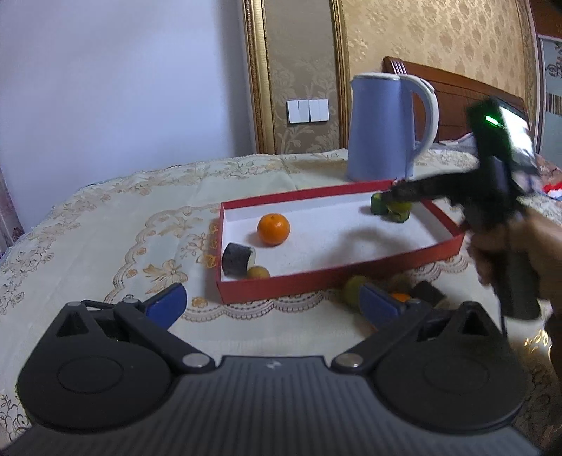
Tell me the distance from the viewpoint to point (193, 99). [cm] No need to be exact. Close to 90 centimeters.
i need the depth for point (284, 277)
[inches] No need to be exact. Maybe 10 inches.
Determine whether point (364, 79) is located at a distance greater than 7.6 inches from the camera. yes
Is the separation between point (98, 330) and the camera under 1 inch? no
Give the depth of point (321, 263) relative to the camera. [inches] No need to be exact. Estimated at 12 inches.
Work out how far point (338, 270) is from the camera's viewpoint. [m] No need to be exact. Approximately 0.26 meters.
